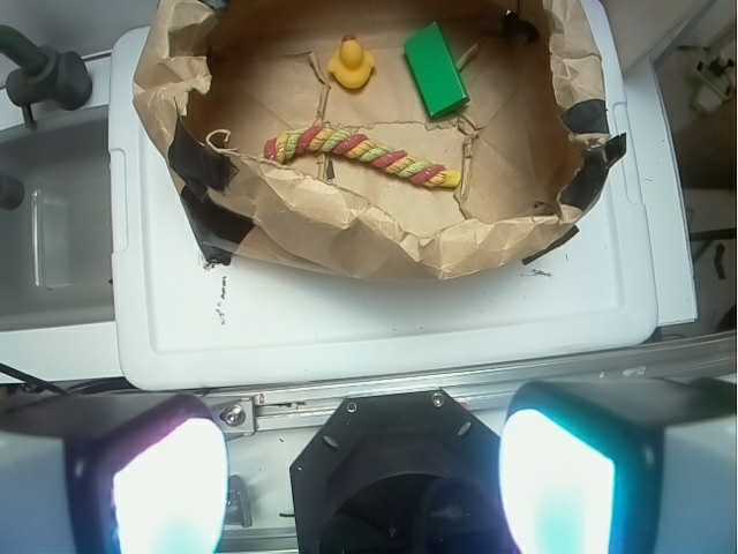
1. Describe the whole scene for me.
An open brown paper bag patched with black tape sits on a white surface, holding a small yellow duck, a green block and a twisted multicoloured rope-like item. A grey basin with a dark faucet-like fixture is on the left, and the gripper's two glowing fingers show at the bottom.
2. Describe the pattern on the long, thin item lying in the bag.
Twisted, multicoloured spiral stripes
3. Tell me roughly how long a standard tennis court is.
A standard tennis court is about 23.8 metres long.
4. What is the Euclidean distance between pixel <166, 217> and pixel <495, 358> in cm?
27.1 cm.
5. depth from camera for the duck at <349, 61>
(Unit: cm)
27.2 cm.
6. Please compute the straight-line distance between the duck at <349, 61> and pixel <340, 330>. (Unit: cm)
19.7 cm.
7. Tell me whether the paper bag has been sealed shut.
No, the paper bag is wide open at the top.
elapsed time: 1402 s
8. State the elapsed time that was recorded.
The elapsed time is 1402 seconds.
